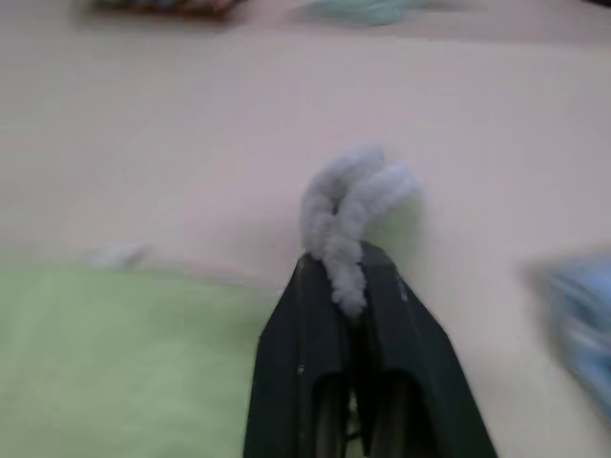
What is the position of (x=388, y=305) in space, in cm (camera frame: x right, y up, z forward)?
(1.5, -1.3, 6.4)

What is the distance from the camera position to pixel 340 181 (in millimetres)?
92

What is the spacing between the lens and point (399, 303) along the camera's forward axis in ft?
0.21

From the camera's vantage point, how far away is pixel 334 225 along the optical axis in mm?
83

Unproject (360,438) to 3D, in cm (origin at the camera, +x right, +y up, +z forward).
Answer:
(1.1, -3.9, 6.9)

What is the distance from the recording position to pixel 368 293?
6.7 cm

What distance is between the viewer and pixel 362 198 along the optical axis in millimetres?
90

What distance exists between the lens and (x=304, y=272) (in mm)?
73

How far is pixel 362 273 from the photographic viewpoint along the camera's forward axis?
0.07 metres

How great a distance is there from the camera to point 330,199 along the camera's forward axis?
3.44 inches

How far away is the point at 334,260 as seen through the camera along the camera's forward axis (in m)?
0.07
